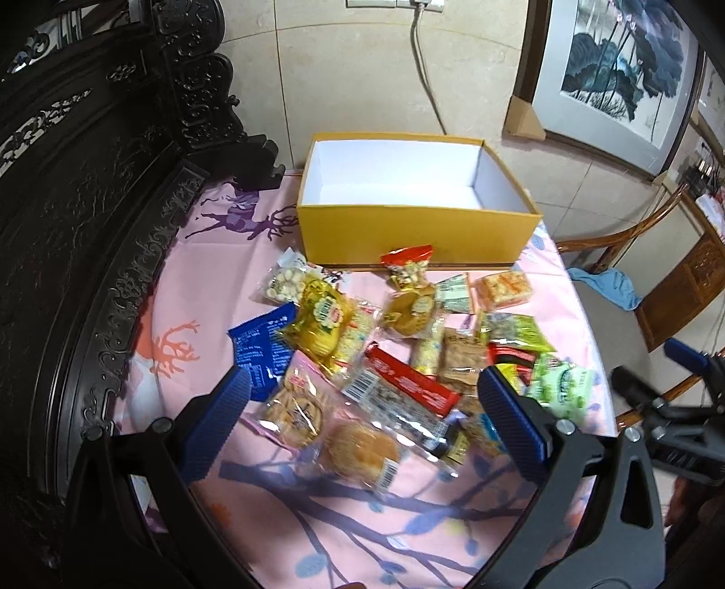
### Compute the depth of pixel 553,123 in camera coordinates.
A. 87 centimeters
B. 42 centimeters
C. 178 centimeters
B

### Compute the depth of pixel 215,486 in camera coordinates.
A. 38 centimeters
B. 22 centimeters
B

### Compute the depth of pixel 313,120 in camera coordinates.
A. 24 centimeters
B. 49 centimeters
B

